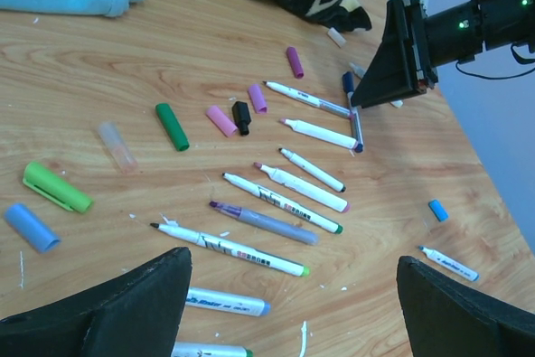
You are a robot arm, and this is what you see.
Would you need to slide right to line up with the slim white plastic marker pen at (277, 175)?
No.
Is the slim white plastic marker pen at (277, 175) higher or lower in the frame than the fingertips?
The slim white plastic marker pen at (277, 175) is higher in the frame.
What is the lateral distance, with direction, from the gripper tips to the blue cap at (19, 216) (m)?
0.160 metres to the left, more or less.
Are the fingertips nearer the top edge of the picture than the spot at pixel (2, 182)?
No.
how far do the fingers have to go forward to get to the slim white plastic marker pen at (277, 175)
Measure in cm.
The slim white plastic marker pen at (277, 175): 16.5 centimetres.
